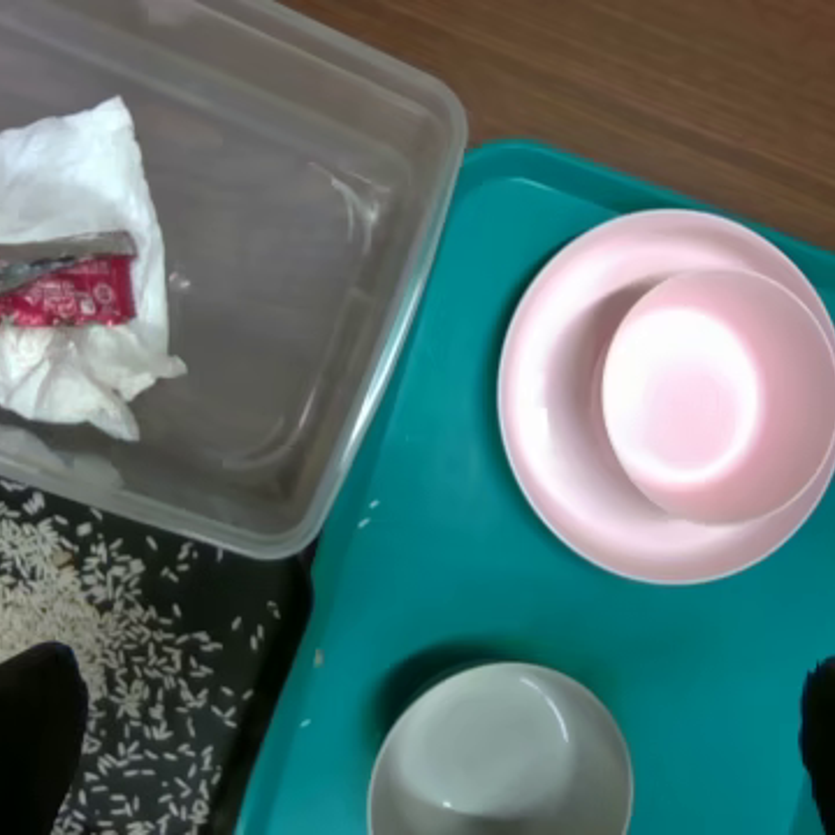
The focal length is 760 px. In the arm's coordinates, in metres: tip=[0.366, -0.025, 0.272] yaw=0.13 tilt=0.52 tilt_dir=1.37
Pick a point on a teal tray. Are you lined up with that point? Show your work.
Teal tray: pixel (453, 587)
Spot straight below the gripper: (339, 505)
Offset right in the picture: about 0.057 m
Offset up in the picture: about -0.041 m
Picture right, in the arm's axes = (cos(yaw), sin(yaw)) = (cos(0.13), sin(0.13)) = (0.992, 0.130)
Picture up, in the arm's axes = (-sin(yaw), cos(yaw)) = (-0.130, 0.992)
Move = offset right * picture right + offset up * picture up = 0.057 * (0.992, 0.130) + (-0.041) * (-0.130, 0.992) = (0.062, -0.033) m
Goal = tip + move = (0.366, -0.025) + (0.062, -0.033) = (0.428, -0.058) m
Length of the move = sqrt(0.062^2 + (-0.033)^2) = 0.070 m
Lined up (within 0.02 m)? 0.070 >= 0.02, so no
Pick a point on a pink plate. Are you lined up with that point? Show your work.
Pink plate: pixel (643, 247)
Spot straight below the gripper: (339, 505)
Offset right in the picture: about 0.148 m
Offset up in the picture: about 0.131 m
Picture right, in the arm's axes = (cos(yaw), sin(yaw)) = (cos(0.13), sin(0.13)) = (0.992, 0.130)
Picture up, in the arm's axes = (-sin(yaw), cos(yaw)) = (-0.130, 0.992)
Move = offset right * picture right + offset up * picture up = 0.148 * (0.992, 0.130) + 0.131 * (-0.130, 0.992) = (0.130, 0.149) m
Goal = tip + move = (0.366, -0.025) + (0.130, 0.149) = (0.496, 0.124) m
Length of the move = sqrt(0.130^2 + 0.149^2) = 0.198 m
Lined up (within 0.02 m)? 0.198 >= 0.02, so no
